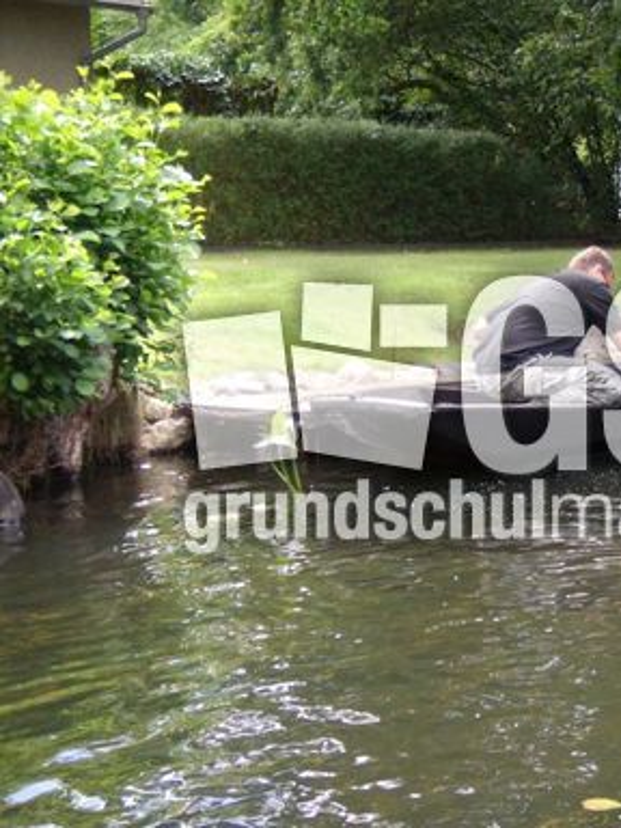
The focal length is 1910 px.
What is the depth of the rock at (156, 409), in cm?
920.0
